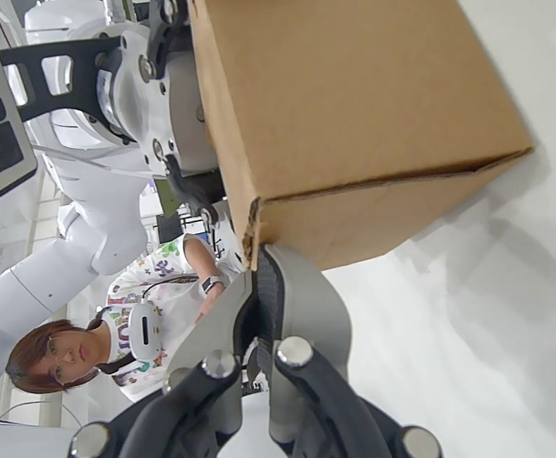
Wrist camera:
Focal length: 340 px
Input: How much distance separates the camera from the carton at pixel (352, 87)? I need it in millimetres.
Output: approx. 94 millimetres
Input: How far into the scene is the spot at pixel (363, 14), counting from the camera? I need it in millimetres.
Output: approx. 102 millimetres
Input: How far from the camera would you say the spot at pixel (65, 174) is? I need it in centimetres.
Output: approx. 32.8 centimetres
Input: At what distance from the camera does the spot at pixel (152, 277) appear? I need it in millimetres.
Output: approx. 959 millimetres
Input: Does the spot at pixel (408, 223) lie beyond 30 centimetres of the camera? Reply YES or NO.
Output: NO
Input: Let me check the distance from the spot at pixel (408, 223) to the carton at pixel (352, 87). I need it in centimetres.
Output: approx. 5.6 centimetres
